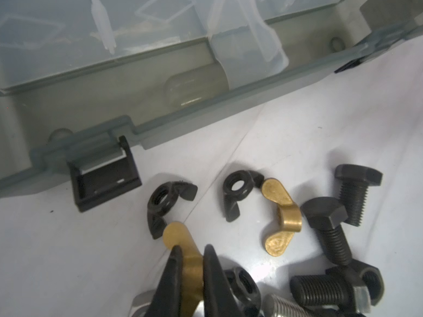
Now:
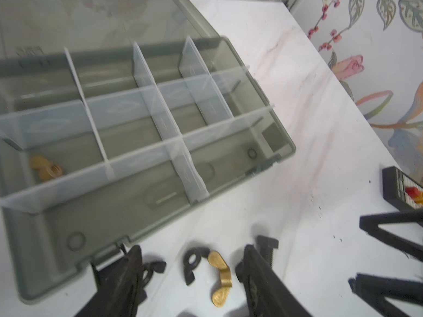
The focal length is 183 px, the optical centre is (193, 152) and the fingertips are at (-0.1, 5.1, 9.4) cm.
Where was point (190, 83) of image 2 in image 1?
out of view
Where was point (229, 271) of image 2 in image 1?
[297, 209]
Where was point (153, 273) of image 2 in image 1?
[178, 197]
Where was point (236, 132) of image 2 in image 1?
[313, 9]
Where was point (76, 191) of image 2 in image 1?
[58, 62]
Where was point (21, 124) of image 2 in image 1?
out of view
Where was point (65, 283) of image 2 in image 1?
[18, 184]
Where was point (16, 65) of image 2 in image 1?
out of view
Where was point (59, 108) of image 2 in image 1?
out of view
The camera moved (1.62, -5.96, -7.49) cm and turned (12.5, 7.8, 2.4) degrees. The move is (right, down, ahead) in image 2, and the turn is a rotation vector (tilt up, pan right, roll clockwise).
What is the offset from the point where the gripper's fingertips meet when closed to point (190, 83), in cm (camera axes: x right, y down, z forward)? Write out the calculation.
Match in image 1: out of view, so can't triangulate
Estimated depth ≈ 22.5 cm
Right of the camera ≈ -0.4 cm
Down from the camera ≈ -7.9 cm
From the fingertips = (right, down, depth) - fingertips = (-0.4, -7.9, 22.5) - (-0.1, 5.1, 9.4) = (-0.3, -13.0, 13.1) cm
Would closing now pinch that exact spot? no
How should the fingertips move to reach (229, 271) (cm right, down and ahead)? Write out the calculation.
Match in image 1: (297, 209)
Lens distortion: small
Without the rotation = (297, 209) rotated by (-12.5, -7.8, -2.4) degrees = (277, 247)
Shift in x = 277 - 229 = 48 px
Pixels from centre = 277 - 193 = 84 px
Depth = (focal length × move right - pixels from centre × move ahead) / shift = (183 × 1.62 - 84 × (-7.49)) / 48 = (296.46 - (-629.16)) / 48 = 925.62 / 48 = 19.3 cm
Right of the camera ≈ 3.8 cm
Down from the camera ≈ 11.8 cm
From the fingertips = (right, down, depth) - fingertips = (3.8, 11.8, 19.3) - (-0.1, 5.1, 9.4) = (3.9, 6.7, 9.9) cm
Would closing now pinch that exact spot? no
